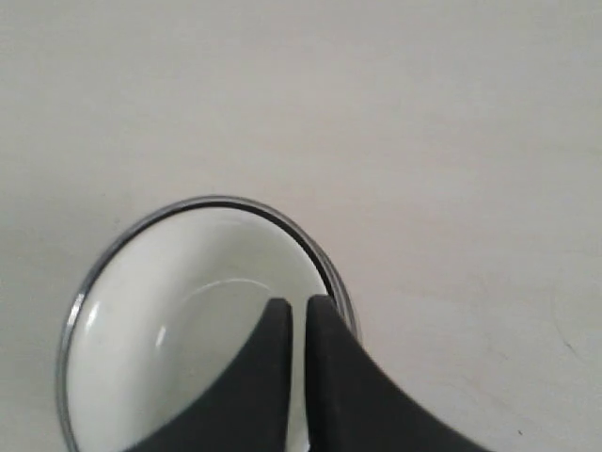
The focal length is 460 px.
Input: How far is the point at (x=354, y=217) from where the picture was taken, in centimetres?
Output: Roughly 30.3 centimetres.
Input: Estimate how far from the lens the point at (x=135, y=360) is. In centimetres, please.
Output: Roughly 24.1 centimetres.
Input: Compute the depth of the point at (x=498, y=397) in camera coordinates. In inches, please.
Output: Roughly 9.4 inches.
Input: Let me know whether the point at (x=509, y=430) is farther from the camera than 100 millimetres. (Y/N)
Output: Y.
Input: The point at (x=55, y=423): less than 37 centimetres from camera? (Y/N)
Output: Y.
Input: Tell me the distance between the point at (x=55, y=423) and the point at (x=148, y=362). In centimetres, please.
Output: Roughly 10.7 centimetres.
